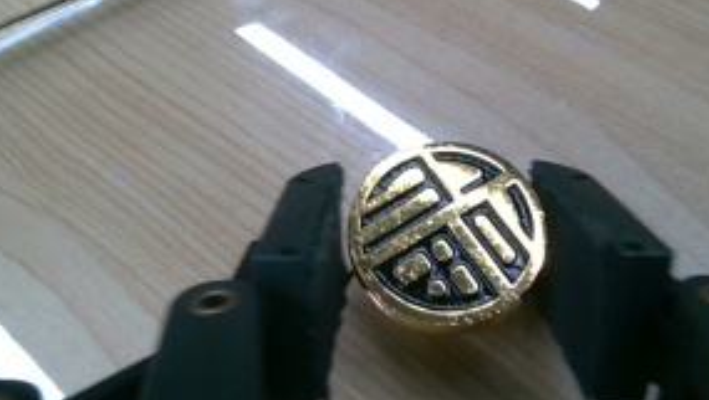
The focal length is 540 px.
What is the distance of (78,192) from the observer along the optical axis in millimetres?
140

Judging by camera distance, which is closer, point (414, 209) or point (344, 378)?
point (414, 209)

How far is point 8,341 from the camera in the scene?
0.415ft

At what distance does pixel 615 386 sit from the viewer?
0.07 m

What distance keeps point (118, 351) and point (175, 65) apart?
77mm

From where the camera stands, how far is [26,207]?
140 mm

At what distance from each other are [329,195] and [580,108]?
7.4 centimetres

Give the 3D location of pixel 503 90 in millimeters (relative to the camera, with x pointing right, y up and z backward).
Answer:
(38, 28, -132)

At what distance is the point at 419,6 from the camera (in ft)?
0.48

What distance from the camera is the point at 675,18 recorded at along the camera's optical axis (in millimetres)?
133

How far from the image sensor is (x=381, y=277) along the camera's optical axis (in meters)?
0.07

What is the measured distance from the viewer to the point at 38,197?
14.1 cm

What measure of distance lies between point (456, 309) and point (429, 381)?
0.04 meters

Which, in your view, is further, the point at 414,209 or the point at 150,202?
the point at 150,202

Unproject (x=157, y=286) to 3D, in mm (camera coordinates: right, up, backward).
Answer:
(-44, -19, -126)

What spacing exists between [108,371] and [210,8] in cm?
10.2

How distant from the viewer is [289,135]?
0.449 feet

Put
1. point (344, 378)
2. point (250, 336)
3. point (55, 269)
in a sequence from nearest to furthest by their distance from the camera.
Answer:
1. point (250, 336)
2. point (344, 378)
3. point (55, 269)

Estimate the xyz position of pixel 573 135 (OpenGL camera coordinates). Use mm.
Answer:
(52, 15, -124)

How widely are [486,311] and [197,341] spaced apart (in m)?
0.04

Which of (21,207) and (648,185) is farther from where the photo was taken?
(21,207)

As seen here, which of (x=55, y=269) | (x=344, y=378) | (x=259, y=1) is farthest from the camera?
(x=259, y=1)
